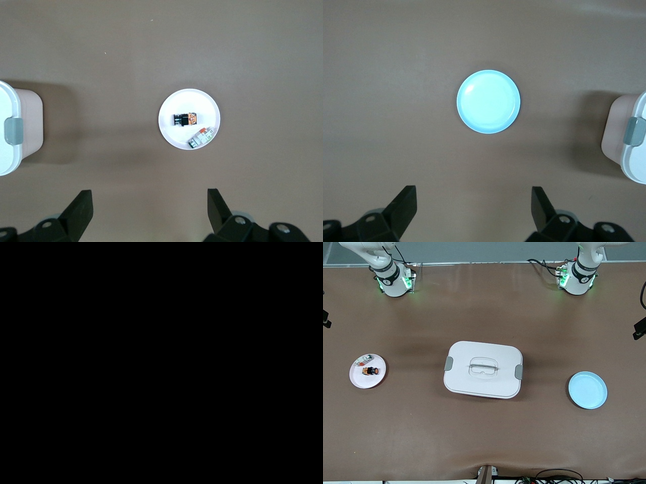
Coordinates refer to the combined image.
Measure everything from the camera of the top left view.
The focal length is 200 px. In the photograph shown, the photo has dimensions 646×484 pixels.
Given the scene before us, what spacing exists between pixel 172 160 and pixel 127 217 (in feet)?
0.828

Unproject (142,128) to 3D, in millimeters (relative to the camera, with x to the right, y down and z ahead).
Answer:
(-63, 22, 609)

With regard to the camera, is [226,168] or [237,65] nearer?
[237,65]

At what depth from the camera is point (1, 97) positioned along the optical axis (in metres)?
0.448

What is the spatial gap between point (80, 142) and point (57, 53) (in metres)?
0.280

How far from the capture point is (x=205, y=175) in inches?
24.54

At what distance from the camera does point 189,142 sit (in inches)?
23.22

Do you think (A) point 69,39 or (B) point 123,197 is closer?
(A) point 69,39

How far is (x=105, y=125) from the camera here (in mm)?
611

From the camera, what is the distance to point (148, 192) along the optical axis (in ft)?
2.088

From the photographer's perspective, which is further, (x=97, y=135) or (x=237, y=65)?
(x=97, y=135)

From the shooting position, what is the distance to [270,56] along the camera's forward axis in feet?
1.866

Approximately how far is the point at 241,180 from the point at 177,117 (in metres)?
0.294

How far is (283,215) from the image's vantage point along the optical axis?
0.634 m

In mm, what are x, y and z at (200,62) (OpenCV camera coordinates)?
(111, -176, 577)

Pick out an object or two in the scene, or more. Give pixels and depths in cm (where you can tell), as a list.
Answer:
- small clear-and-red component (201,137)
- box (10,130): 45.3 cm
- orange switch (184,119): 57.4 cm
- pink plate (171,130): 60.4 cm

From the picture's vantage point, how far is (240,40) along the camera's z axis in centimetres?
56.5

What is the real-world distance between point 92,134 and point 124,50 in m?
0.274
